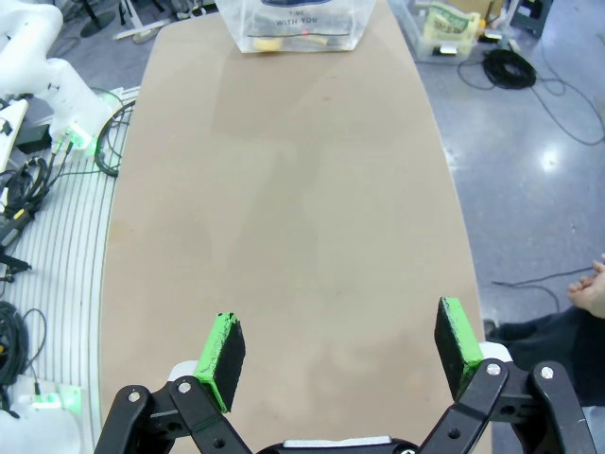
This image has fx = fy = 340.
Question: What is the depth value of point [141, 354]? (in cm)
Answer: Roughly 47.7 centimetres

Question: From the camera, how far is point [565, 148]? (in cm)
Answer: Roughly 135.0 centimetres

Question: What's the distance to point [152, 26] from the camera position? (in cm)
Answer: Roughly 185.4 centimetres

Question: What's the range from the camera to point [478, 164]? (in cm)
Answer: Roughly 136.1 centimetres

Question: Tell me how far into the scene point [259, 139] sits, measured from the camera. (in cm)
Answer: Roughly 58.7 centimetres

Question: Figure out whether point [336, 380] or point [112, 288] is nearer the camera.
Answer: Point [336, 380]

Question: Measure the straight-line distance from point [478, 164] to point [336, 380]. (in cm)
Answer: Roughly 127.7 centimetres

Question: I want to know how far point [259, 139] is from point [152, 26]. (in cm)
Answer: Roughly 200.1 centimetres

